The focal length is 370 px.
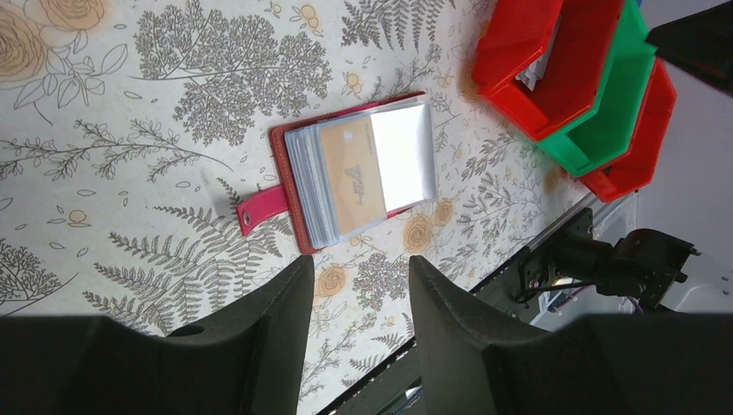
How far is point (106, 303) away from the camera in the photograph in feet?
0.744

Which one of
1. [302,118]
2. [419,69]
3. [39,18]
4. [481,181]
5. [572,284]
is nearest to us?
[39,18]

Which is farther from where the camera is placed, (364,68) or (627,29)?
(627,29)

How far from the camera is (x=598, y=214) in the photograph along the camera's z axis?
635mm

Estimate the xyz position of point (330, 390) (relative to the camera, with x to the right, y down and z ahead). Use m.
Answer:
(-0.035, 0.167, 0.346)

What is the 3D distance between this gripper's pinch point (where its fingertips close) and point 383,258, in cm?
21.2

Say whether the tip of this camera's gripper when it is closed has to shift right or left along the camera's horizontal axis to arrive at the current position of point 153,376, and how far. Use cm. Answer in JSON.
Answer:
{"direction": "left", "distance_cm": 2.2}

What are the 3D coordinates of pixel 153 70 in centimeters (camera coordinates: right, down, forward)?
(-12.9, -8.5, 22.1)

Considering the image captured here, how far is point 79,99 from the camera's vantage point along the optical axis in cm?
20.3

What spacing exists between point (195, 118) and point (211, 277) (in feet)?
0.358

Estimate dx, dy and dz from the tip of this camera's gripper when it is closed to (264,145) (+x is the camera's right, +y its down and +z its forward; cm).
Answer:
(-7.3, -6.7, 12.1)

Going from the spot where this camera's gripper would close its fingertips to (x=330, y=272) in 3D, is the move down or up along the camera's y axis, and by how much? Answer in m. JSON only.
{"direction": "down", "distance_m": 0.034}

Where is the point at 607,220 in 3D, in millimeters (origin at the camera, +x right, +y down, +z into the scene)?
(424, 15, 654)

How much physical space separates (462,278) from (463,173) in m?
0.125

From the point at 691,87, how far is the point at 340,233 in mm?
655

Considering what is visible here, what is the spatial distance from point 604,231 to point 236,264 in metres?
0.639

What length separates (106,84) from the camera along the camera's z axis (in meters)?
0.209

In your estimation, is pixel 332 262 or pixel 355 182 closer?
pixel 355 182

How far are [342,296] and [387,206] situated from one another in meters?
0.091

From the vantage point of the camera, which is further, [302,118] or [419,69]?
[419,69]

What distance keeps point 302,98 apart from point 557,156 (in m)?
0.338

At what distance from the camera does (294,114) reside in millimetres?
280

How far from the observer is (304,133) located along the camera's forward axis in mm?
270

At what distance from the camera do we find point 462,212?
1.375 feet

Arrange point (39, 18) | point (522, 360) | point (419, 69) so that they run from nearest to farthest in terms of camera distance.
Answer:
point (522, 360) → point (39, 18) → point (419, 69)

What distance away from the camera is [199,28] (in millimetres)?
232

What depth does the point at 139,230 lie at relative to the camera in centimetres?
23.1
